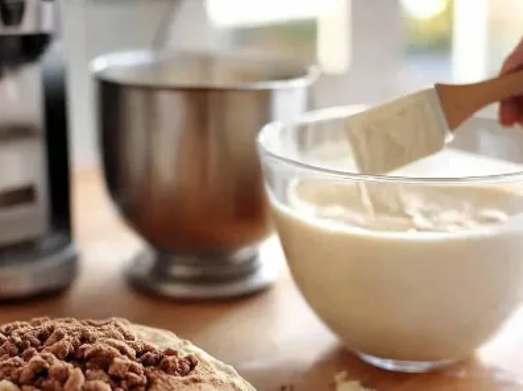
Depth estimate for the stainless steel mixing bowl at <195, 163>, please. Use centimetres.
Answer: 123.8 cm
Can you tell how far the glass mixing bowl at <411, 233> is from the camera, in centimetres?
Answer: 108.0 cm
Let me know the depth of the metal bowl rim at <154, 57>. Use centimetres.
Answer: 137.5 cm
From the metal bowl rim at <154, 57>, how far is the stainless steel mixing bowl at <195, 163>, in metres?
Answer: 0.175 m
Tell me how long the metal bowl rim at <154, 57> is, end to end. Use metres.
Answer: 0.196 m
